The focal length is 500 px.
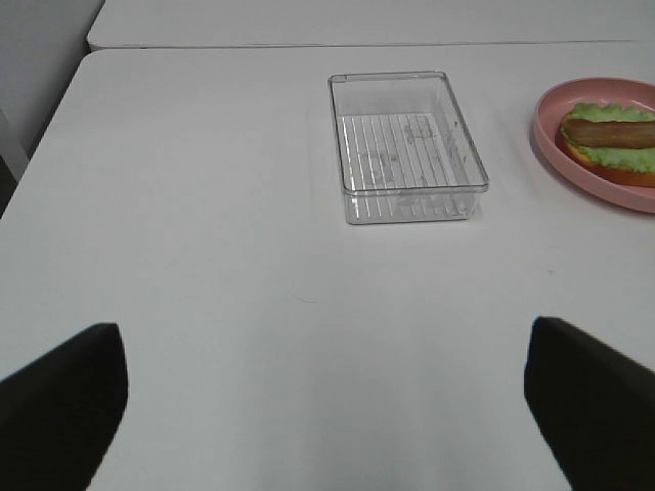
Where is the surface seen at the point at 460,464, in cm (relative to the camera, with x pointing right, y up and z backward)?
(8.8, -15.9, -33.5)

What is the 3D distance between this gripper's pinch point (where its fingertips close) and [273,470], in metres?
0.25

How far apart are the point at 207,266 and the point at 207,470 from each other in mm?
169

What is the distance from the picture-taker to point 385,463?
13.19 inches

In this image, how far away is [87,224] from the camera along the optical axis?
1.559 ft

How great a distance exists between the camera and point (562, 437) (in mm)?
107

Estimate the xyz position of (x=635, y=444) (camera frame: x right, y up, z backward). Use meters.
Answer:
(0.051, -0.036, -0.084)

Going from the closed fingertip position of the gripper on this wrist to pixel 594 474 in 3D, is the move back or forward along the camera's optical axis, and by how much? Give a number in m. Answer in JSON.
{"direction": "back", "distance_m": 0.024}

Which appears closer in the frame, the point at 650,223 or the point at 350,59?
the point at 650,223

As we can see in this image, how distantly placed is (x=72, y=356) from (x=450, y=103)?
1.646ft

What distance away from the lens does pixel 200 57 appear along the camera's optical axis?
0.67 metres

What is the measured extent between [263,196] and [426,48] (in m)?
0.35

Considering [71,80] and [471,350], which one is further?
[71,80]

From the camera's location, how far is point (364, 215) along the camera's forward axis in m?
0.48

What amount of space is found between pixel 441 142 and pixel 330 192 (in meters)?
0.15

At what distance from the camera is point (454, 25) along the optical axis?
742mm

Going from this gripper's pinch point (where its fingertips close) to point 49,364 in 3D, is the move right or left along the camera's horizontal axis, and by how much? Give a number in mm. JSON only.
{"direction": "left", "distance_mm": 51}

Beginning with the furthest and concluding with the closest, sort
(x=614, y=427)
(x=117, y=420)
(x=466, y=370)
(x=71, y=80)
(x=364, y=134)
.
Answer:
1. (x=71, y=80)
2. (x=364, y=134)
3. (x=466, y=370)
4. (x=117, y=420)
5. (x=614, y=427)

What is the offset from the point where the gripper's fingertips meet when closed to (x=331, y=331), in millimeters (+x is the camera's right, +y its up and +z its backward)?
(4, -55, -282)

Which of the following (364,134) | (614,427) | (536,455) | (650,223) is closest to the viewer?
(614,427)

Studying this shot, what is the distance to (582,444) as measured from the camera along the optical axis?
9.9 centimetres

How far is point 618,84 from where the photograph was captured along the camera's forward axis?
59.9cm

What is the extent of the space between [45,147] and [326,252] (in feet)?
1.10

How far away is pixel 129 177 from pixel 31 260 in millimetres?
122

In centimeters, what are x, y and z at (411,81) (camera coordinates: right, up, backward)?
(9.8, 16.1, -57.4)

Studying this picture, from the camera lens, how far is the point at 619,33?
2.390 ft

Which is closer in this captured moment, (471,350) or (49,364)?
(49,364)
